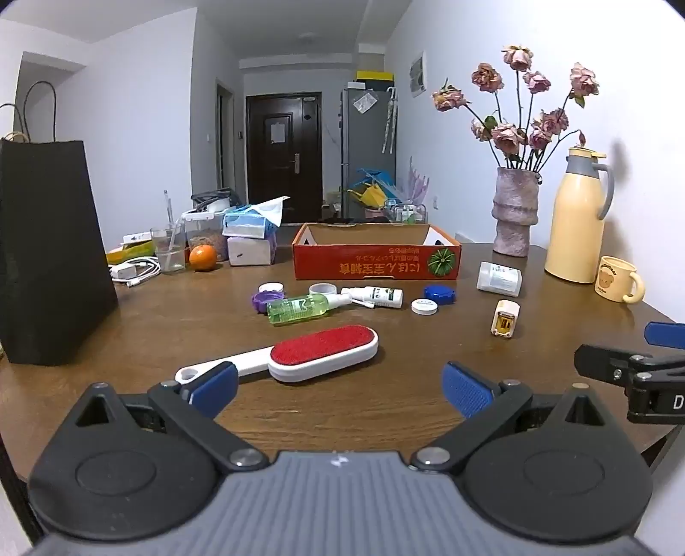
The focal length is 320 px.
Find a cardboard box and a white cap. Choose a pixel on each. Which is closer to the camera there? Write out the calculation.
Cardboard box: at (326, 252), depth ~ 59.7 cm
White cap: at (419, 306), depth ~ 49.1 cm
Comparison: 49.1 < 59.7
Closer to the camera: white cap
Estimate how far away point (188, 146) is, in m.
2.49
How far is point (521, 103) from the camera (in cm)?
96.6
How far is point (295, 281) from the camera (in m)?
0.62
